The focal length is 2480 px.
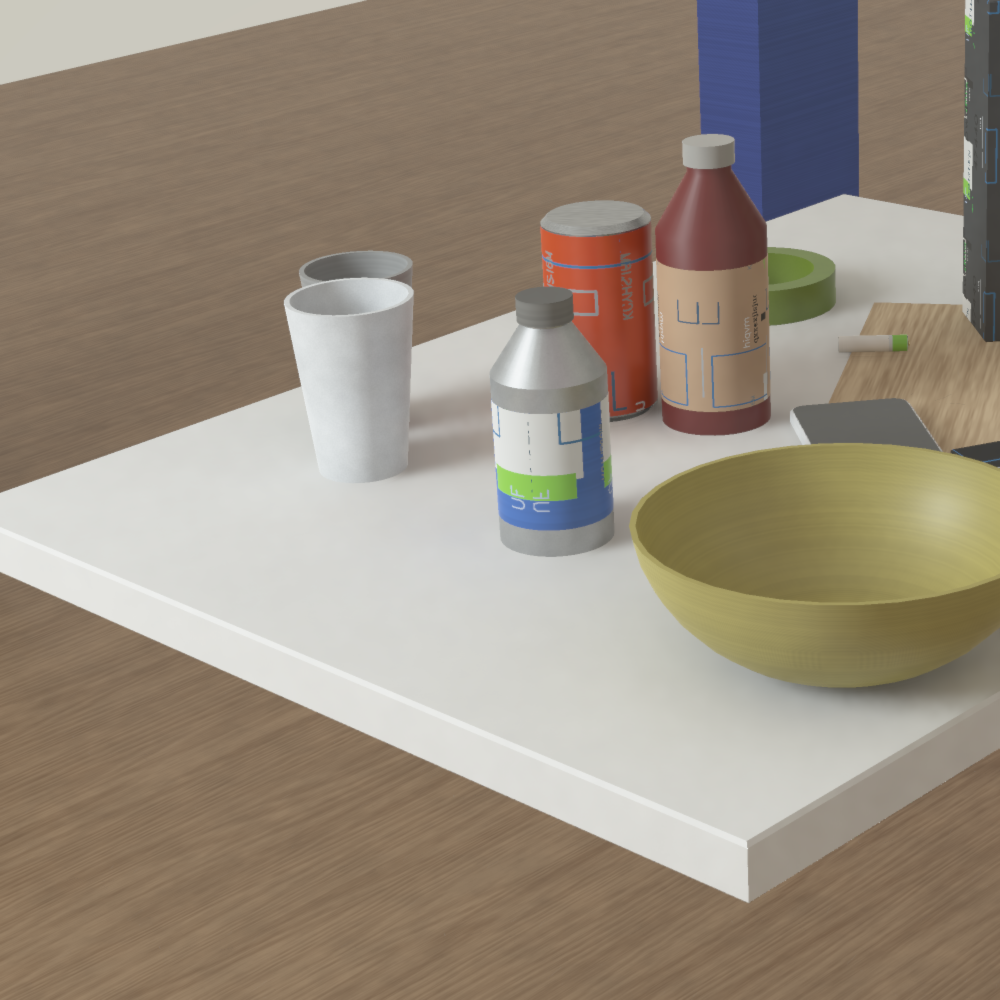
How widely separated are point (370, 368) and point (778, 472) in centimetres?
26.4

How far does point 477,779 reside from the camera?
1.141 metres

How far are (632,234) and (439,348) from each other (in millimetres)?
231

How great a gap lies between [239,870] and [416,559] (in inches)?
50.39

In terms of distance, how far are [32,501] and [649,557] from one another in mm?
452

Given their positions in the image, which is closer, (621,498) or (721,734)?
(721,734)

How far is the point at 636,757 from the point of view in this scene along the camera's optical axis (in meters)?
1.096

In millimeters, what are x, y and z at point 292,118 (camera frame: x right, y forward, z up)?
(-475, 5684, 874)

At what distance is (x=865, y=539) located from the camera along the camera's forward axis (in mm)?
1244

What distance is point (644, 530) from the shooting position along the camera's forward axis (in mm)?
1188

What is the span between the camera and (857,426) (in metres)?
1.439

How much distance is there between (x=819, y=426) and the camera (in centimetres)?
144.3

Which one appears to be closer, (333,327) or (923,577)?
(923,577)

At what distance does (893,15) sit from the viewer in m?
6.358

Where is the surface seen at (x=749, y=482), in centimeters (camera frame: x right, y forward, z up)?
(12.5, 124.7, 0.9)

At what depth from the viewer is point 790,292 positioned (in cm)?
164.3

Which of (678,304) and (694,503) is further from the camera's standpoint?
(678,304)

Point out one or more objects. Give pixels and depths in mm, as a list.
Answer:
- battery [873,343]: 1579 mm
- bottle [551,432]: 1284 mm
